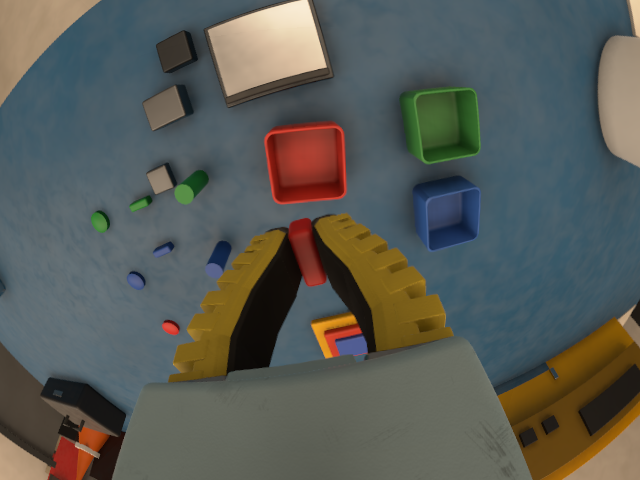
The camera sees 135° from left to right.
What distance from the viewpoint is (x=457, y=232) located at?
350 mm

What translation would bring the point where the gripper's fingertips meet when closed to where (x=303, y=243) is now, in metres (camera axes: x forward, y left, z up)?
(-0.012, 0.001, 0.003)

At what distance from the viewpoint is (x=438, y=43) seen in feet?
0.796

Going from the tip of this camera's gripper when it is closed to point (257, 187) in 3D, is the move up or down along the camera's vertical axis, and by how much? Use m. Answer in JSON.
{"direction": "up", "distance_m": 0.070}

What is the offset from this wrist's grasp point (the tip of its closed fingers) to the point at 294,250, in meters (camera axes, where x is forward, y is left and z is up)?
(-0.009, 0.006, 0.000)

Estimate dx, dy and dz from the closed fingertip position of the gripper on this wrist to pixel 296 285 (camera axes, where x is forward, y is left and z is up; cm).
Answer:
(-0.9, 0.5, -1.8)

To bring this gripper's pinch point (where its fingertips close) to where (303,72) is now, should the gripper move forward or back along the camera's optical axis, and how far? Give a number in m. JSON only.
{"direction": "forward", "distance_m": 0.100}

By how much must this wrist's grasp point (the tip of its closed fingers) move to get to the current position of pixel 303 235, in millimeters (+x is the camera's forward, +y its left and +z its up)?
(-14, 1, 7)

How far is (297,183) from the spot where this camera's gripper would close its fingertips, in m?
0.201

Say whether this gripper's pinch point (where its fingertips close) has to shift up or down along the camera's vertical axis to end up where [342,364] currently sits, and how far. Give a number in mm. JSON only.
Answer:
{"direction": "down", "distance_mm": 22}

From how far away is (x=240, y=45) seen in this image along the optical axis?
8.63 inches

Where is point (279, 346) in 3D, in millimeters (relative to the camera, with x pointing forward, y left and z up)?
(492, 78, -205)

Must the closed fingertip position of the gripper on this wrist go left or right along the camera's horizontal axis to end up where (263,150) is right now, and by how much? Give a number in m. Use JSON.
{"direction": "left", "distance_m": 0.060}

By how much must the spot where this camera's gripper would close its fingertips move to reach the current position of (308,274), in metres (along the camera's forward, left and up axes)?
(-0.002, -0.001, -0.013)

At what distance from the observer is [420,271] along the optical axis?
0.415 m

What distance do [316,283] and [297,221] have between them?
1.34 inches

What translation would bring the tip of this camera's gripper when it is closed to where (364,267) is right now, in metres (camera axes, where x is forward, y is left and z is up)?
(-0.050, -0.022, -0.005)

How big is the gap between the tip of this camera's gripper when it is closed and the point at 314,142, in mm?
200
